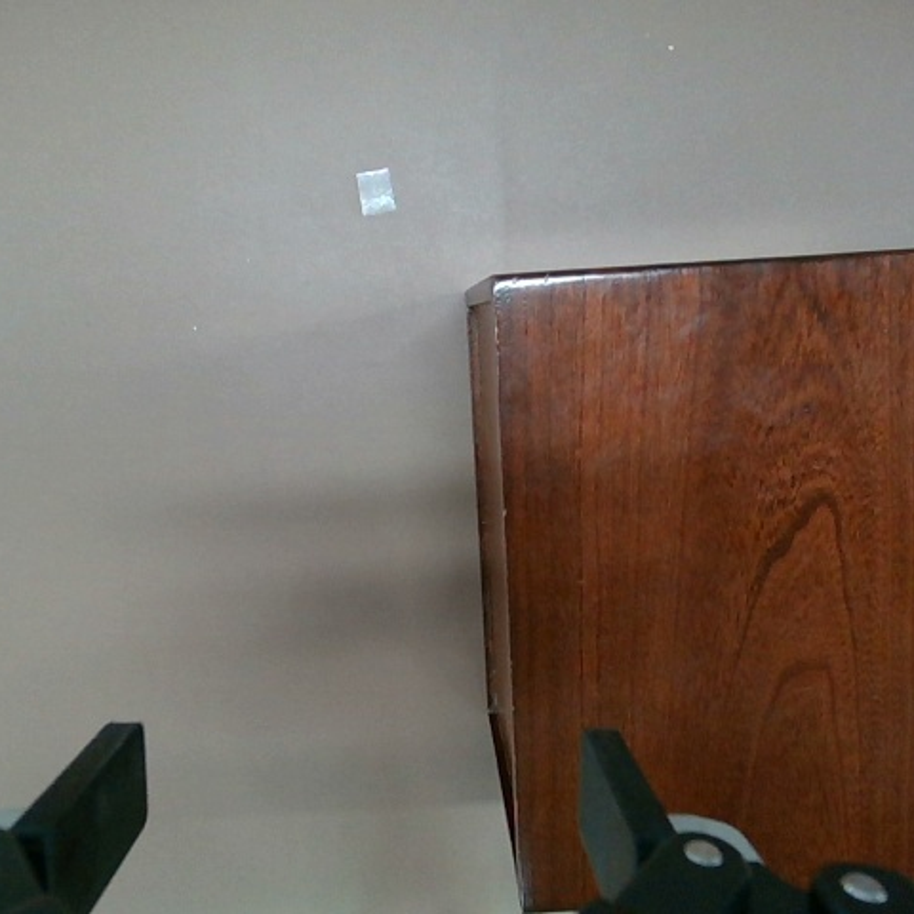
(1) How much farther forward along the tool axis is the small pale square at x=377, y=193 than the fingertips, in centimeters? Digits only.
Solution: 38.8
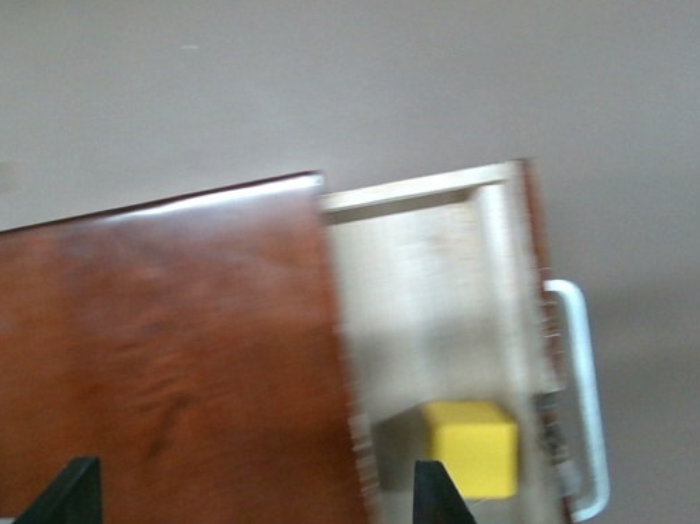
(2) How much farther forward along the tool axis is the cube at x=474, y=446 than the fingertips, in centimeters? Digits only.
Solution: 17.0
